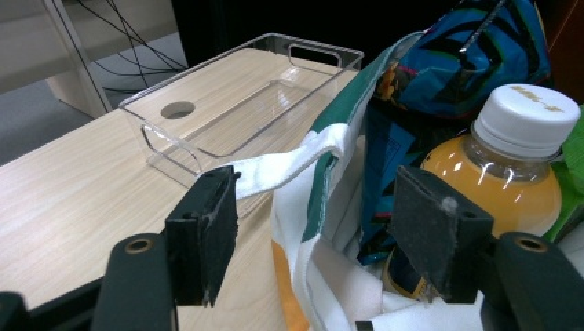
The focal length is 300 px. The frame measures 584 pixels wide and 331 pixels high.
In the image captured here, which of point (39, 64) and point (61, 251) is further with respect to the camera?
point (39, 64)

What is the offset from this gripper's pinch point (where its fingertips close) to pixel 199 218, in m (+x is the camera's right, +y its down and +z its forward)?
(-0.031, 0.005, -0.045)

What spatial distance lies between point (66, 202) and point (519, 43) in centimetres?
39.4

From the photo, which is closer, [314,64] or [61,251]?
[61,251]

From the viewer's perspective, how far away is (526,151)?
0.374 ft

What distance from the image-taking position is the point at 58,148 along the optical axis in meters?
0.376

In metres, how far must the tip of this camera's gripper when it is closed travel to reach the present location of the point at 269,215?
0.183

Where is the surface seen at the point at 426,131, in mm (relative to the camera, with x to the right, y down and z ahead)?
(83, -21, 184)

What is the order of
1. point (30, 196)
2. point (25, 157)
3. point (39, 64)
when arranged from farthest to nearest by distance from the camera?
point (39, 64), point (25, 157), point (30, 196)

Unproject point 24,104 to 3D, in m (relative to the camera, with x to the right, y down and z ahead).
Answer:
(-1.578, -0.362, 1.747)

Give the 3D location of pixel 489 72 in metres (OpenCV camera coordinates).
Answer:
(0.095, -0.045, 0.142)

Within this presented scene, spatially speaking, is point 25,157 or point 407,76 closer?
point 407,76

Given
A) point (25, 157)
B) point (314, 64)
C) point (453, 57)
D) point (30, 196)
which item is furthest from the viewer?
point (314, 64)

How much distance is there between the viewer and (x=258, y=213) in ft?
0.956

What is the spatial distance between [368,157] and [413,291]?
9.5cm

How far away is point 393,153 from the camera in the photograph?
0.206 metres

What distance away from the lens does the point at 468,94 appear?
0.149m

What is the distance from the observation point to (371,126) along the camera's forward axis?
21.8 centimetres

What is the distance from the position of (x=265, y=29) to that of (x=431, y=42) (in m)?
1.295

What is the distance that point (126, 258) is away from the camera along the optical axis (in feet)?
0.197

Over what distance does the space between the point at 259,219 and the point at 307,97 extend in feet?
0.425

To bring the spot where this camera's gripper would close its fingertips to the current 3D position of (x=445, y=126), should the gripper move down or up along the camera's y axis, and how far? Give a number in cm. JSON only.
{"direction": "up", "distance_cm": 3.0}

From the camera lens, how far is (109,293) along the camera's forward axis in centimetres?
5.1

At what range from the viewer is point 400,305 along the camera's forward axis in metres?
0.181

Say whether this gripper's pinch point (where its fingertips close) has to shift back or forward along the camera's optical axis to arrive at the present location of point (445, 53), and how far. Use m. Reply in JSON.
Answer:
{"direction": "forward", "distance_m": 0.038}

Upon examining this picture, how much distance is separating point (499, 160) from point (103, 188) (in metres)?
0.352

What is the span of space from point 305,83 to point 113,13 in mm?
1315
